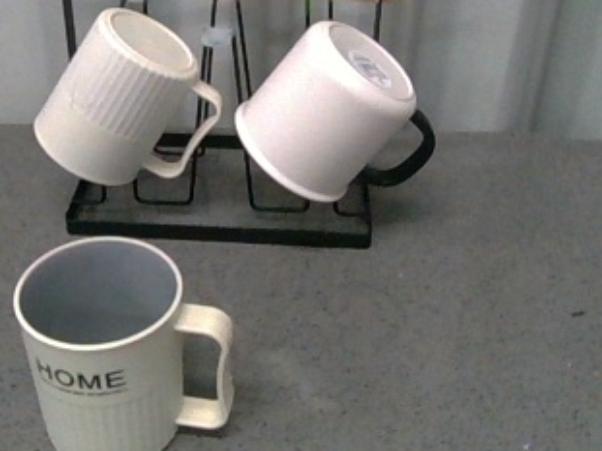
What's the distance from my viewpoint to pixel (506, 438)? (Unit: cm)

44.5 centimetres

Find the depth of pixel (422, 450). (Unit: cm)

43.5 centimetres

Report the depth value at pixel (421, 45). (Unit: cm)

72.0 centimetres

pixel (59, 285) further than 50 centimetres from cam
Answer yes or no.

no

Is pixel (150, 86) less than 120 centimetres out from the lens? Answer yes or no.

yes

